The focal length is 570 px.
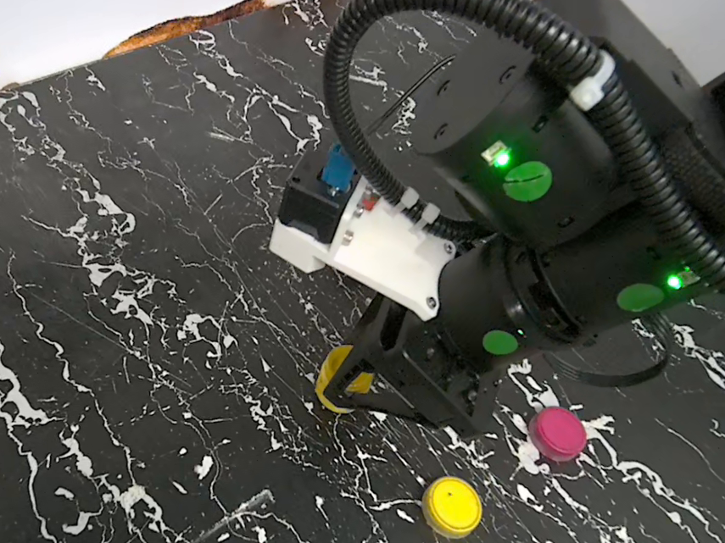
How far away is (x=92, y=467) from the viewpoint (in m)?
0.317

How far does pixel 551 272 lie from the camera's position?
0.783 ft

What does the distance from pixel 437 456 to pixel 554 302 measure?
0.172 metres

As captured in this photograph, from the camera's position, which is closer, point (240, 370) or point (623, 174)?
point (623, 174)

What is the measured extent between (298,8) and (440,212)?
0.520 metres

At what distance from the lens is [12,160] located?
0.454 m

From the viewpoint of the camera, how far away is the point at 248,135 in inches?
21.29

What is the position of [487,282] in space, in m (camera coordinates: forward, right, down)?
(0.259, 0.050, 0.006)

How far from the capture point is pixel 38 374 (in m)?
0.343

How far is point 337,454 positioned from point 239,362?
9.1 centimetres

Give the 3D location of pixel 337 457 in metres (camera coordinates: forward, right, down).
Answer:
(0.364, -0.018, 0.114)

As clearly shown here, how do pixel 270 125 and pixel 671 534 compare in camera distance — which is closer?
pixel 671 534

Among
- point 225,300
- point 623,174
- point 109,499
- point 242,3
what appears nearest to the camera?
point 623,174

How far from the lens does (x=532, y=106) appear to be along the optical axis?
19.8 centimetres

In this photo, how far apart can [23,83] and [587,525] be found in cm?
58.4

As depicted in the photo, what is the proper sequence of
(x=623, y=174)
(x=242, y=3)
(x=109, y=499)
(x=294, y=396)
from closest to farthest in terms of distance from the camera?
(x=623, y=174)
(x=109, y=499)
(x=294, y=396)
(x=242, y=3)

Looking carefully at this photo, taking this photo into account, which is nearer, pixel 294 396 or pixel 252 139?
pixel 294 396

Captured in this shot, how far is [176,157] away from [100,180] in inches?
2.81

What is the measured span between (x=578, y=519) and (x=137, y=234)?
1.201 feet

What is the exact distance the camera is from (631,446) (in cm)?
42.6

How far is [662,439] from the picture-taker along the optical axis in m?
0.437

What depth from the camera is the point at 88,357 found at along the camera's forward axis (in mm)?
360

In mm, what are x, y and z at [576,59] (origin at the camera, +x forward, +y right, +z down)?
(184, 57, -54)
